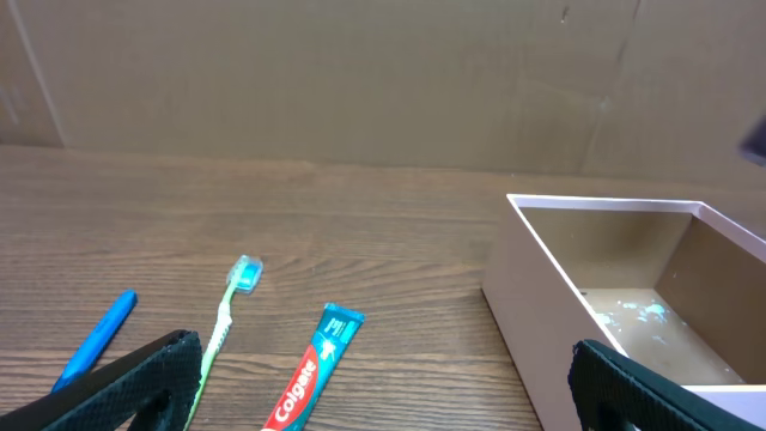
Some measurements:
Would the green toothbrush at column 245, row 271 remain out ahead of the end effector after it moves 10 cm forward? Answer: yes
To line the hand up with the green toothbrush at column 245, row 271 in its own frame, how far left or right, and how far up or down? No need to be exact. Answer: 13 cm left; 13 cm down
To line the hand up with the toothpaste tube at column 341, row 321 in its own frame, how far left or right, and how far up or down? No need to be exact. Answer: 3 cm left; 14 cm down
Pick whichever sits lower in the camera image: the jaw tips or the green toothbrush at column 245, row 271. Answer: the jaw tips
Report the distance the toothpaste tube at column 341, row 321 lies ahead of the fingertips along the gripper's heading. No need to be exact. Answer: ~17 cm
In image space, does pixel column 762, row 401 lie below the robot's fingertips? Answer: yes
